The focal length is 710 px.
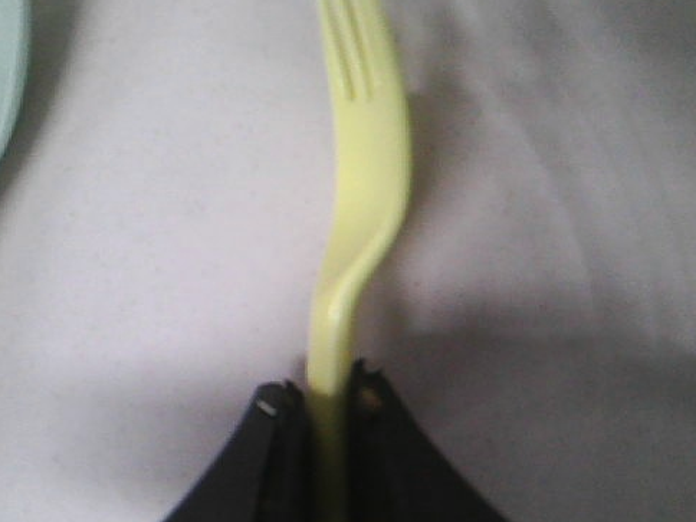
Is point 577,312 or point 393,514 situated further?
point 577,312

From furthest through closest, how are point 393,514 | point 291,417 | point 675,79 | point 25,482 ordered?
point 25,482, point 675,79, point 291,417, point 393,514

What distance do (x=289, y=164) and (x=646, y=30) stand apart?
2.55 inches

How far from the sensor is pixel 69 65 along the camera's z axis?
13.8cm

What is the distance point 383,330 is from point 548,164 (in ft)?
0.14

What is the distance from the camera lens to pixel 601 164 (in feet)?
0.41

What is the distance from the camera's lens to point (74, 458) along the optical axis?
14.1 cm

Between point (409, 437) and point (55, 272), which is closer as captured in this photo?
point (409, 437)

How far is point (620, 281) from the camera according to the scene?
12.4 centimetres

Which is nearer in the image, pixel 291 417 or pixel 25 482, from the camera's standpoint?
pixel 291 417

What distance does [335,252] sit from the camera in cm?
12.0

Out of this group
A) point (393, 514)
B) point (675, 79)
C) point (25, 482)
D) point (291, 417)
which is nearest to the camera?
point (393, 514)

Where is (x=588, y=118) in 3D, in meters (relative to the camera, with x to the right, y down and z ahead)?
(0.041, -0.024, 0.124)

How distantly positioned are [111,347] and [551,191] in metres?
0.09

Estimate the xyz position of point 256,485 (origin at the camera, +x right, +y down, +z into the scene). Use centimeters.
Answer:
(-1.1, 2.6, 8.2)

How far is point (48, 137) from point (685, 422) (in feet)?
0.42

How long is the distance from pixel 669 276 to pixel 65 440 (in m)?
0.12

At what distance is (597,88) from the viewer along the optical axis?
123 millimetres

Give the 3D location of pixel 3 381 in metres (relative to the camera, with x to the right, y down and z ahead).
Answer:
(-0.070, 0.025, 0.142)

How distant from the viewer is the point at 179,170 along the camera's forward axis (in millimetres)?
135

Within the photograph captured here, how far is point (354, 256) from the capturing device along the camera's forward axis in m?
0.12

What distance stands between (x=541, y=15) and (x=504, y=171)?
1.08 inches

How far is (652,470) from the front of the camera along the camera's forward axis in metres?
0.12
